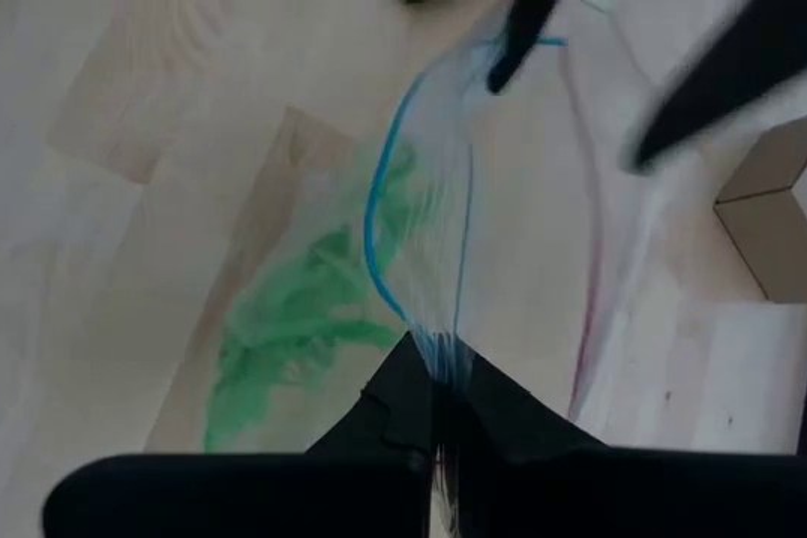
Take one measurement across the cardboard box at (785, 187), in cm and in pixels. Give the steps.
Physical size ≈ 14.0 cm
Edge pixels: (785, 123), (785, 301)
Apparent size = 301 - 123 = 178 px
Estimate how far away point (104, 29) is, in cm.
21.4
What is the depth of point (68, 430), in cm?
19.9
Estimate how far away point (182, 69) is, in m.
0.226
